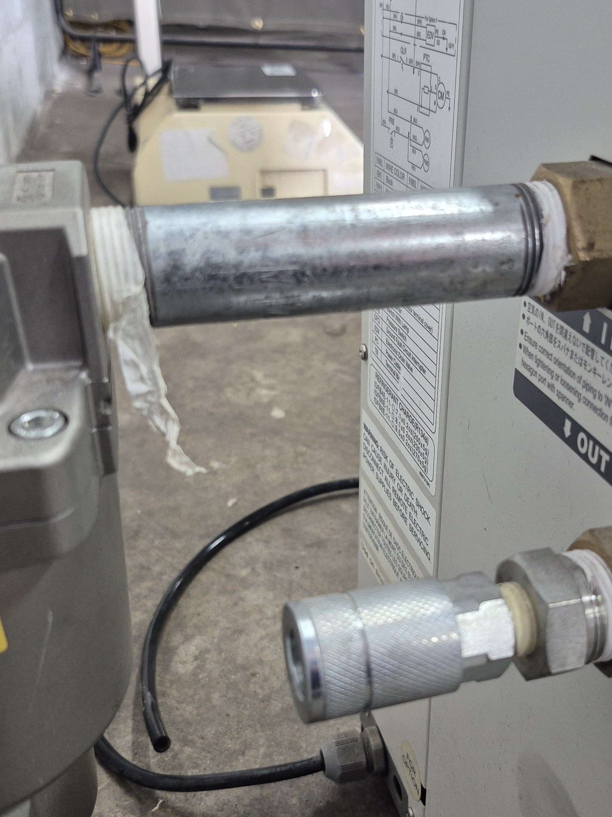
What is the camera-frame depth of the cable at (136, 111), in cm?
168.0
